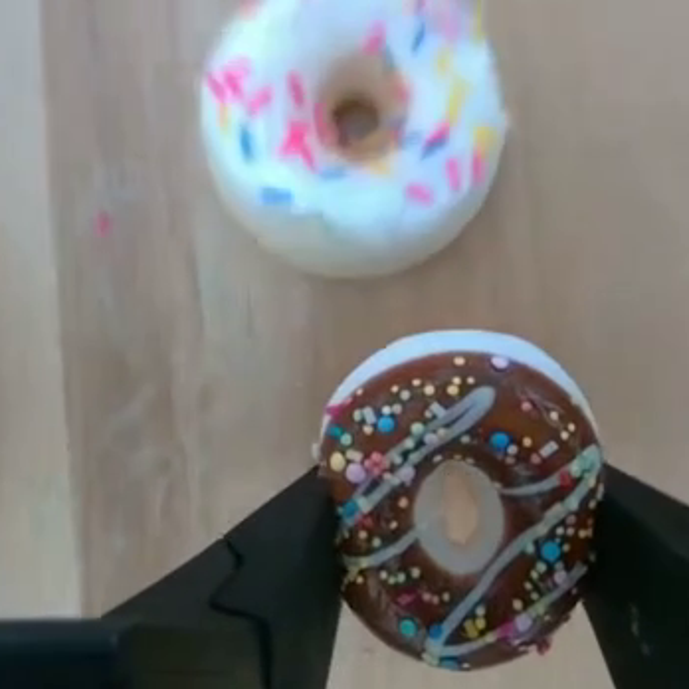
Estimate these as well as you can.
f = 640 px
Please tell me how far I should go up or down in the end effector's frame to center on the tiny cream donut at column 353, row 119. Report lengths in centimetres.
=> 5.7cm up.
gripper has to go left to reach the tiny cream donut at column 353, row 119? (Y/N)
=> Y.
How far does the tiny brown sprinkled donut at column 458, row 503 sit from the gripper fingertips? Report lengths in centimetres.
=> 2.3cm.
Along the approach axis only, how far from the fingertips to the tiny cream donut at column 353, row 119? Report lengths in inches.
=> 0.4in.
